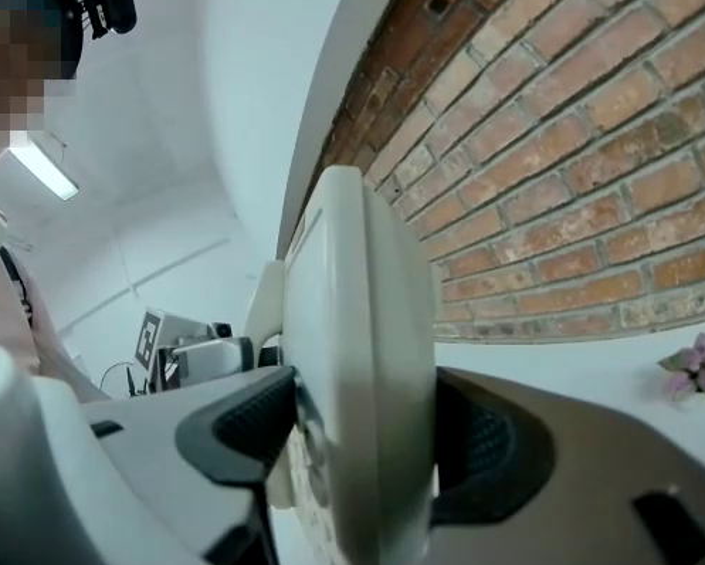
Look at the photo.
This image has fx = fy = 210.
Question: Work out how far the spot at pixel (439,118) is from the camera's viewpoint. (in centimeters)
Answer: around 29.7 cm

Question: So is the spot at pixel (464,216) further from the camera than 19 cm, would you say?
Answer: yep

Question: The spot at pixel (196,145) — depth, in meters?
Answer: around 1.739 m

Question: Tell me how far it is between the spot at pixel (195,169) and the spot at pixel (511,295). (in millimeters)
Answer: around 3089 mm

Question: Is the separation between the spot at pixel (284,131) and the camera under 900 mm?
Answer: yep

